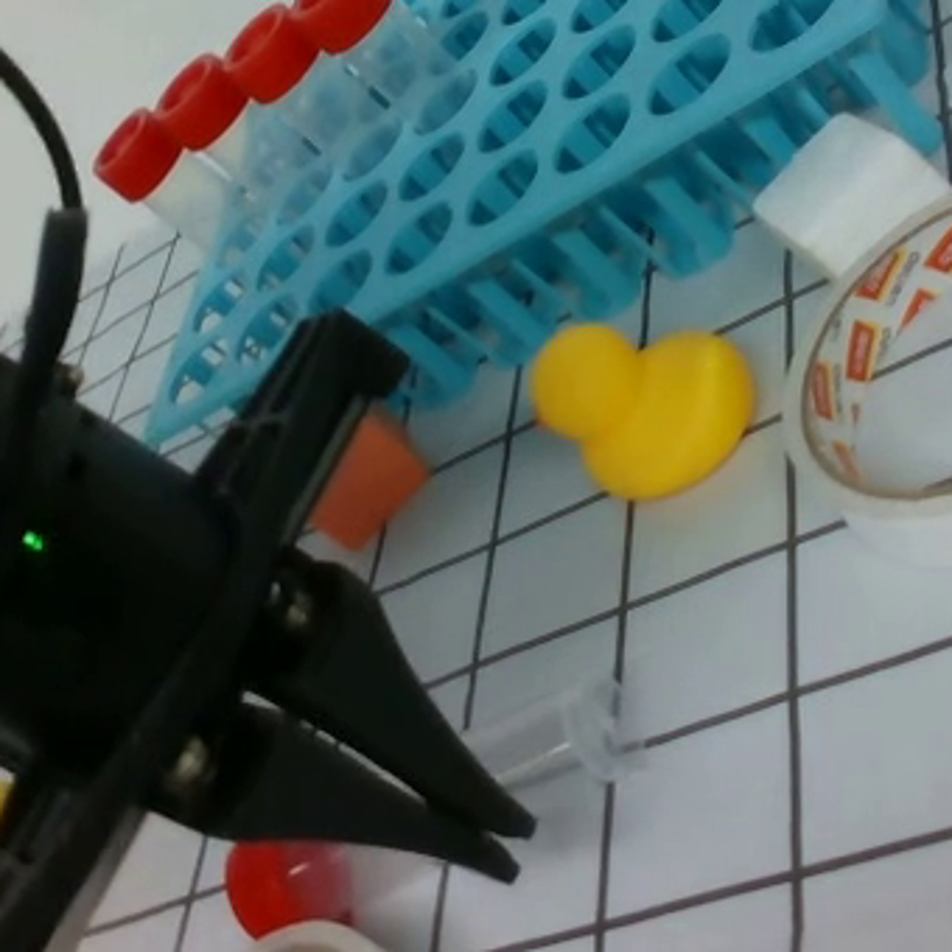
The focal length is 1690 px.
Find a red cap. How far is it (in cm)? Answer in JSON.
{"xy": [345, 1], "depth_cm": 51.7}
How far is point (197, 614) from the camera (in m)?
0.295
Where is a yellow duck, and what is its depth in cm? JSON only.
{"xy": [656, 421], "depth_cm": 40.6}
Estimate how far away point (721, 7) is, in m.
0.443
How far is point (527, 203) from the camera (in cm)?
45.7
